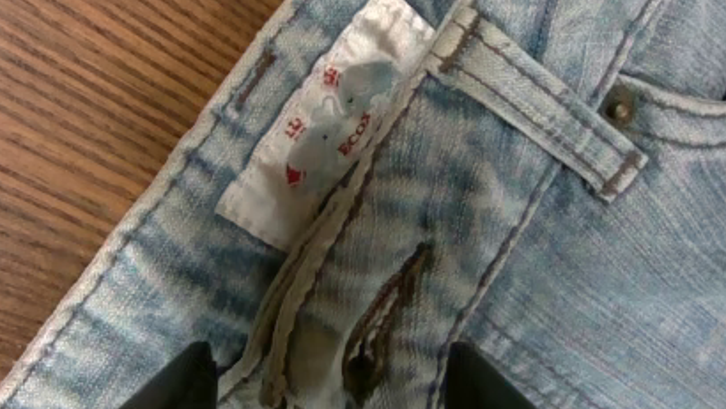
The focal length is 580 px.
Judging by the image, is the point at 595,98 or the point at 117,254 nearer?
the point at 117,254

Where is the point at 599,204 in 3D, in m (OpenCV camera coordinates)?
(0.058, 0.000, 0.144)

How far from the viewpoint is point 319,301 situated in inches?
4.84

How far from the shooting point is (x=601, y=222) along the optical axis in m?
0.146

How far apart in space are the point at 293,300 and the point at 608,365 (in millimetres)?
100

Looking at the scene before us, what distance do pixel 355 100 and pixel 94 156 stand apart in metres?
0.050

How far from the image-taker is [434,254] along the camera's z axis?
0.130m

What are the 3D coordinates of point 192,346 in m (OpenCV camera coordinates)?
(-0.027, 0.022, 0.090)

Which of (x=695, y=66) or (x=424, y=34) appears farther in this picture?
(x=695, y=66)

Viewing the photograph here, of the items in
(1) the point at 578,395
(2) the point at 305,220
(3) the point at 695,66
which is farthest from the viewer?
(1) the point at 578,395

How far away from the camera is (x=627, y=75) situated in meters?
0.134

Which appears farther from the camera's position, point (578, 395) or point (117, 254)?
point (578, 395)

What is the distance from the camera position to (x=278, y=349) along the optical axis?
12.4 cm

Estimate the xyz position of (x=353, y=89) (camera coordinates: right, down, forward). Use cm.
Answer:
(-0.2, -2.3, 11.3)

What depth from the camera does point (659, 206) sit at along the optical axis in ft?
0.500

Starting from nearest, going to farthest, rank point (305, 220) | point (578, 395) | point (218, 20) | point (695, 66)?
point (218, 20)
point (305, 220)
point (695, 66)
point (578, 395)

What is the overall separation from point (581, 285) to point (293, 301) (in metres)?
0.078

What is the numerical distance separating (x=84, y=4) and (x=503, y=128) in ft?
0.282

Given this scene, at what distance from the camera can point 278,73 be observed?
0.349 feet

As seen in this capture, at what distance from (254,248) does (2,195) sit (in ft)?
0.153

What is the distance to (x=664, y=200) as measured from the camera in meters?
0.153

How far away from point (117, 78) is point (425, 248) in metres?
0.072

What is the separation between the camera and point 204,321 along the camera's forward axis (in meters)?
0.118
